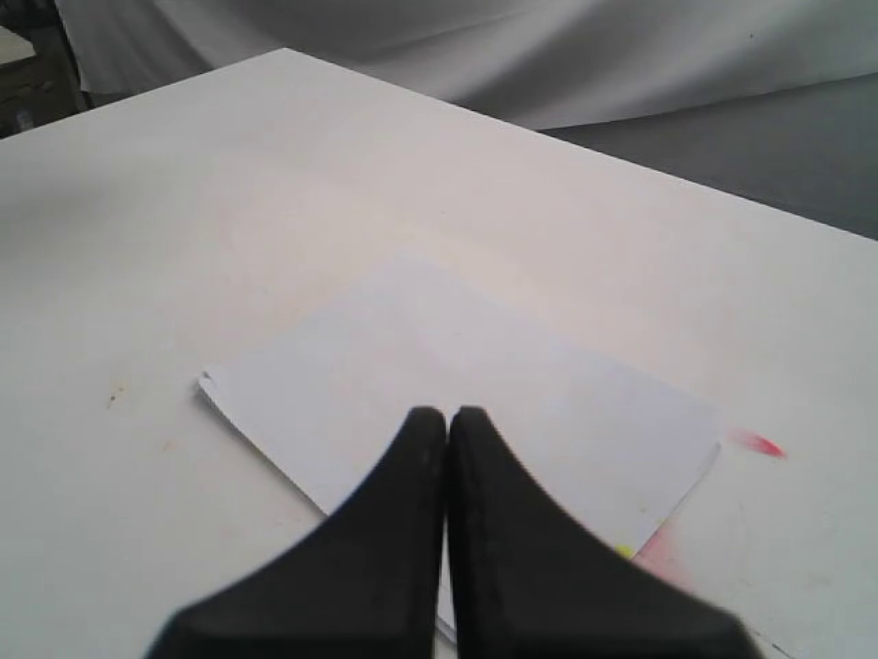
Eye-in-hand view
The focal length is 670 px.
Estimate how far the paper near <613, 442> sits to the left or right of the gripper tips.
Answer:
11.7 cm right
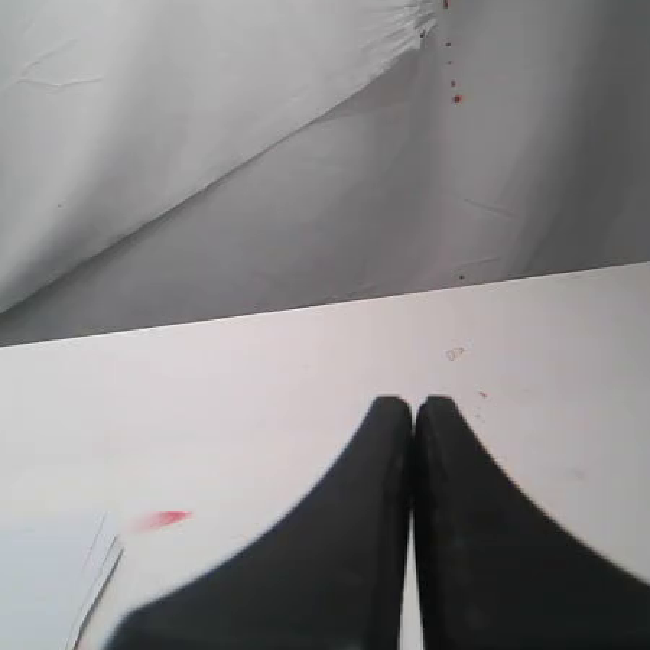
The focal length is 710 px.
Estimate how far the paper near <23, 585> sits to the left or right of the gripper tips.
Answer:
21.0 cm left
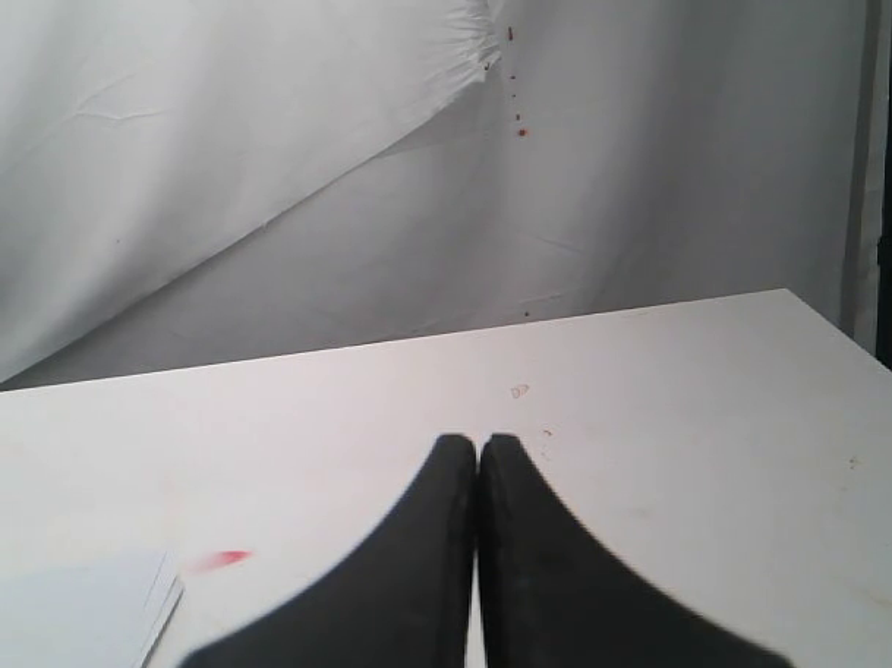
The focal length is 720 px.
Estimate how far the paper near <79, 626> sits to the left or right of the gripper tips.
Answer:
21.1 cm left
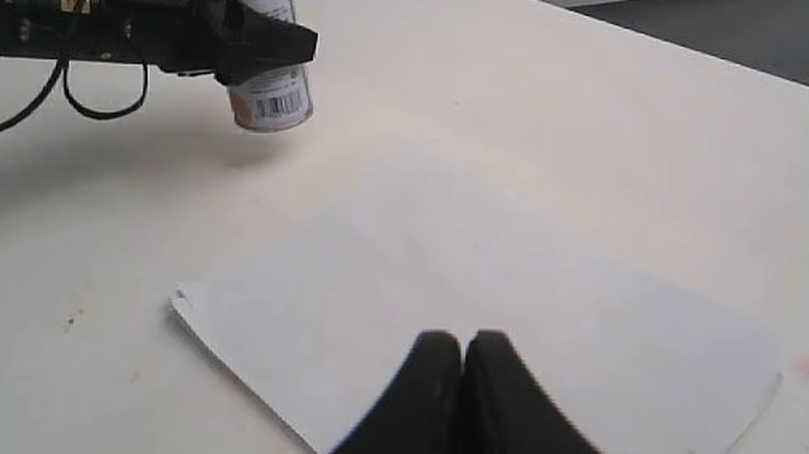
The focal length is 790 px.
Estimate how far the paper near <657, 372> sits to the left or right of the gripper tips.
Answer:
11.7 cm right
